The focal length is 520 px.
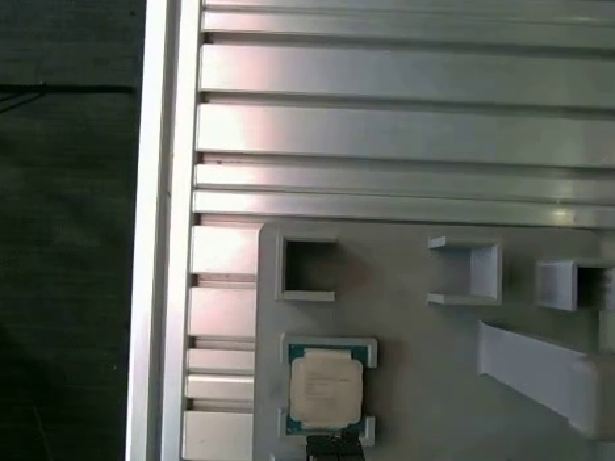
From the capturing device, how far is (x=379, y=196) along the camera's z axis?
0.34 m

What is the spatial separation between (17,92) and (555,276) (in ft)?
3.67

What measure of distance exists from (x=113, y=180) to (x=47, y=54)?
13.36 inches

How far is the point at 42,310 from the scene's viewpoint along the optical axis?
1180 mm

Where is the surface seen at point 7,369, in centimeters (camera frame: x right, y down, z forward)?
(-68.6, 31.8, 116.5)

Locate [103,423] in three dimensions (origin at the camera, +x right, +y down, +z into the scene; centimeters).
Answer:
(-46.3, 43.8, 115.6)

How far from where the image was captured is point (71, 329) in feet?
3.86

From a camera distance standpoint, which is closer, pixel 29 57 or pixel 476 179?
pixel 476 179

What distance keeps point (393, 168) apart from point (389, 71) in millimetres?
64

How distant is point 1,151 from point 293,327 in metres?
1.16

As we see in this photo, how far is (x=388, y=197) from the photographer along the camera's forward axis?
13.42 inches

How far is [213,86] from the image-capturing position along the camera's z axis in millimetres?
345

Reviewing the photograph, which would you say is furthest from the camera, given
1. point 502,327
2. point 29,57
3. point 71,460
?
point 29,57

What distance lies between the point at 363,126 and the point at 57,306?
1065 mm

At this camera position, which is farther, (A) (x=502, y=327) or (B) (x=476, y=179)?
(B) (x=476, y=179)

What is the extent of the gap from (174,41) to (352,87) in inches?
4.85

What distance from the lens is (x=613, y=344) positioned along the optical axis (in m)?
0.33

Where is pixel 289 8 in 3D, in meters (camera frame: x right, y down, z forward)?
(-0.012, -0.147, 0.350)

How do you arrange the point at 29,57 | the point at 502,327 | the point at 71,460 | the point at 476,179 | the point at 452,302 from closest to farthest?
the point at 452,302 < the point at 502,327 < the point at 476,179 < the point at 71,460 < the point at 29,57

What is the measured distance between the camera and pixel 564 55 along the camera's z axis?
350 mm

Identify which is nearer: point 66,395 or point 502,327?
point 502,327

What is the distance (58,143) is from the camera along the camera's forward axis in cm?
121.6

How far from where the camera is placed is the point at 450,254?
0.33 meters
